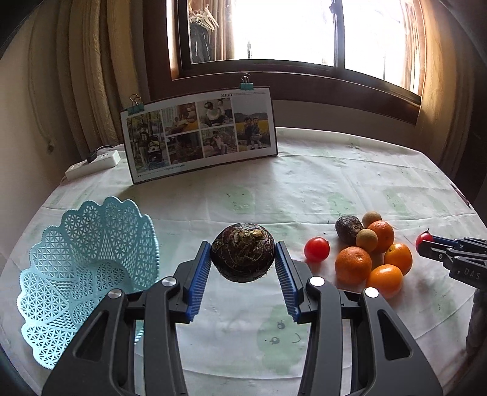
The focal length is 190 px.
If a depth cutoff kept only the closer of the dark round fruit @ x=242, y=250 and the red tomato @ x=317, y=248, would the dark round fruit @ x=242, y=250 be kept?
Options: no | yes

yes

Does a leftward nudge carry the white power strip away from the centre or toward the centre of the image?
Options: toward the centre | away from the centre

away from the centre

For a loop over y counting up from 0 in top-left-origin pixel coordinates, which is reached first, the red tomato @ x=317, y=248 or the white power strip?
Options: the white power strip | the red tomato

the white power strip

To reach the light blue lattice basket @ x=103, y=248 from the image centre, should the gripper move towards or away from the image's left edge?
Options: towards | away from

towards

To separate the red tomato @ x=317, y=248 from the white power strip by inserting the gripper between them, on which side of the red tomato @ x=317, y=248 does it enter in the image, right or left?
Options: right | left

left

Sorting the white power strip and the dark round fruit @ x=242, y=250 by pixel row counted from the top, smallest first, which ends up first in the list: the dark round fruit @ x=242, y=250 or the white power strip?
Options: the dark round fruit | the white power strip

the white power strip

